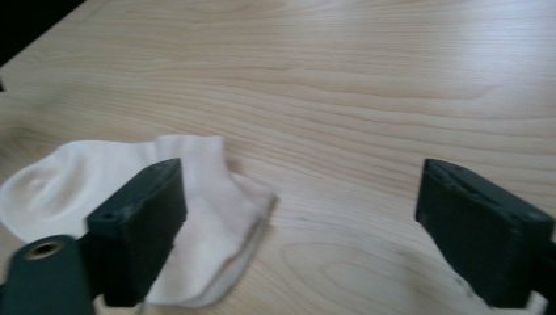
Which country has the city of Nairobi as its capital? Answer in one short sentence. Nairobi is the capital of Kenya.
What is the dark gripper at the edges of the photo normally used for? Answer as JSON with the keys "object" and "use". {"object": "gripper", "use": "grasping and holding objects"}
At what distance from the camera does the sock at (80, 184) appear? A rough figure will do. 196 mm.
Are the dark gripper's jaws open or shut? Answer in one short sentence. The gripper's jaws are open.
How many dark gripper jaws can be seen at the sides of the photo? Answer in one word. Two
